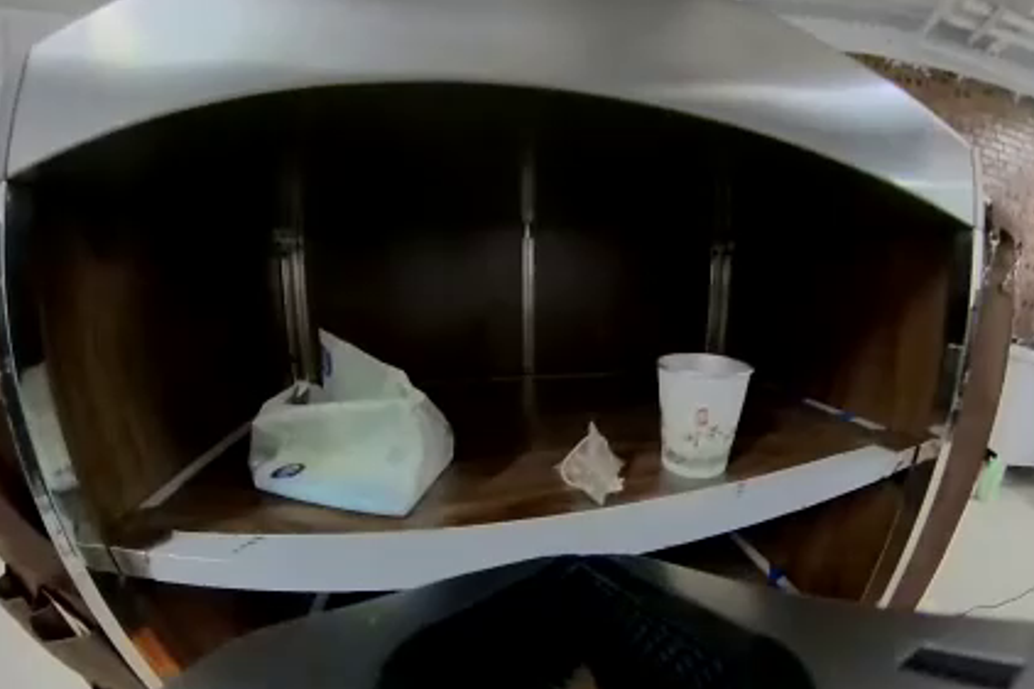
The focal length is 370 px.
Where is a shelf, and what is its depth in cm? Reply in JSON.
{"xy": [542, 538], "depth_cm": 20.7}
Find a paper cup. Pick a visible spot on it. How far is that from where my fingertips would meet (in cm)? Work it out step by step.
Where the fingertips would meet: at (580, 547), depth ≈ 11.0 cm
Paper cup: at (706, 415), depth ≈ 25.2 cm
Ahead = object depth − fingertip depth = 25.2 − 11.0 = 14.2 cm
Right of the fingertips ≈ 10.0 cm
Down from the fingertips ≈ -2.6 cm
Straight-line distance = √(ahead² + right² + down²) = √(14.2² + 10.0² + (-2.6)²) = 17.6 cm
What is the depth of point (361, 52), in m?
0.105
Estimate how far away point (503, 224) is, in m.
0.476
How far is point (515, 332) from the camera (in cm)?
52.1
